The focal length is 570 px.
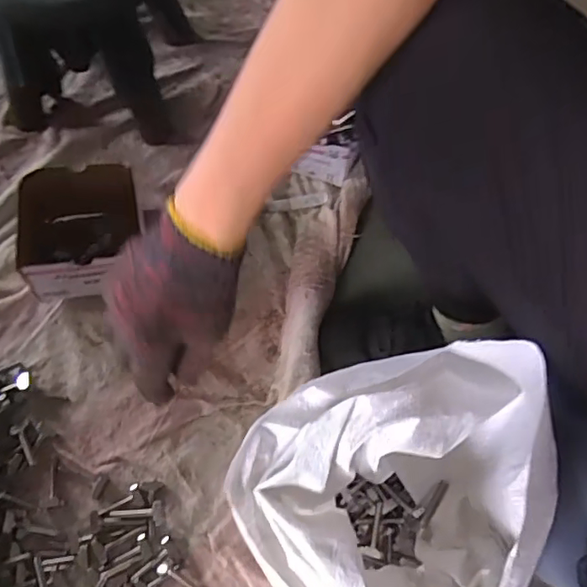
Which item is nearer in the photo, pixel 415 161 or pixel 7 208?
pixel 415 161

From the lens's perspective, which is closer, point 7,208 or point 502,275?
point 502,275

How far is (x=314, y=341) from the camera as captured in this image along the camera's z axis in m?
0.669

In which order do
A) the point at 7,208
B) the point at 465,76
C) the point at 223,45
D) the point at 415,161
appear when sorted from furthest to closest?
the point at 223,45 > the point at 7,208 > the point at 415,161 > the point at 465,76

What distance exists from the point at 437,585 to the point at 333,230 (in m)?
0.453

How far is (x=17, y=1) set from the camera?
0.617 m

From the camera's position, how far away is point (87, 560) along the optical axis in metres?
0.576

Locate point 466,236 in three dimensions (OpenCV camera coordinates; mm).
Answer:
(128, -39, 446)

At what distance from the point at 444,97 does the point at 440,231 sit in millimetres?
102

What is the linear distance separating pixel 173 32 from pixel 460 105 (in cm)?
63.0

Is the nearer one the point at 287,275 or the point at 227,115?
the point at 227,115

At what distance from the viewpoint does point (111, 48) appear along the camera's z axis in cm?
75.0

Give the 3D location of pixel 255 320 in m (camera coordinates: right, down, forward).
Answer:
(-0.050, 0.039, 0.719)

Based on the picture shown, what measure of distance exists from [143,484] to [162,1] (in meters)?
0.644

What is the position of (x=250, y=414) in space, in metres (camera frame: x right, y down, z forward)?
(-0.052, 0.146, 0.661)

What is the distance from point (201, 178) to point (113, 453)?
0.421 m

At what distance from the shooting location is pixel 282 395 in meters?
0.640

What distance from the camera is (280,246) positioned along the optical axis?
2.524 feet

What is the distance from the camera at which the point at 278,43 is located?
31.8cm

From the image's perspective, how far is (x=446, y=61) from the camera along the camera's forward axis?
1.169ft

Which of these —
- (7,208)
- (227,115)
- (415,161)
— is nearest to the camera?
(227,115)

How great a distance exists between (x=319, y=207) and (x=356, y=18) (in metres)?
0.473

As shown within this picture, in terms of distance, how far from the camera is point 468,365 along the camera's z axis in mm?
481
